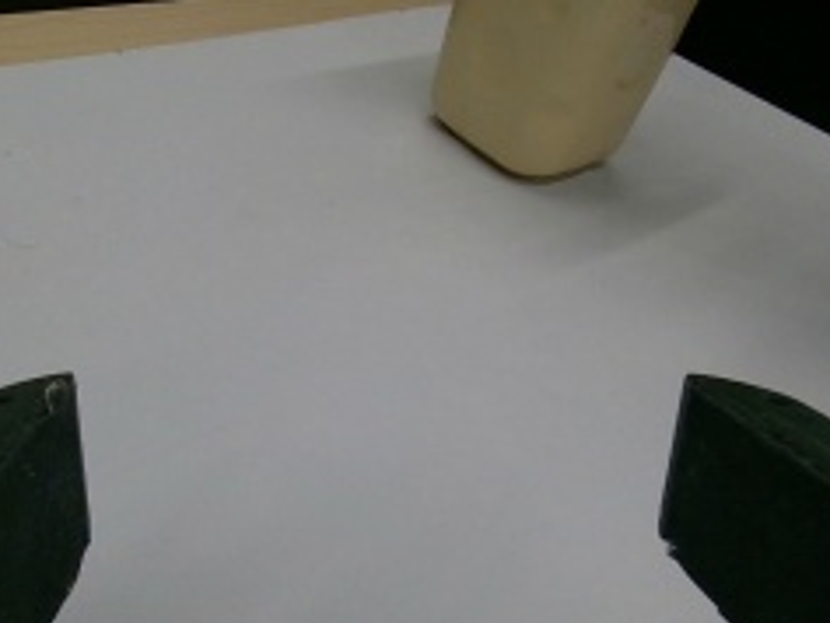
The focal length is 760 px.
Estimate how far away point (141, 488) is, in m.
0.21
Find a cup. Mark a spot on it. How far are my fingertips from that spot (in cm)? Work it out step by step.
Where the fingertips would meet: pixel (397, 434), depth ≈ 11.2 cm
Cup: pixel (548, 85), depth ≈ 33.1 cm
Ahead = object depth - fingertip depth = 33.1 - 11.2 = 21.9 cm
Right of the fingertips ≈ 8.6 cm
Down from the fingertips ≈ -14.8 cm
Straight-line distance = √(ahead² + right² + down²) = √(21.9² + 8.6² + (-14.8)²) = 27.8 cm
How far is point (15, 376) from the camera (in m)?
0.22
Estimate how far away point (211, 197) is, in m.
0.31
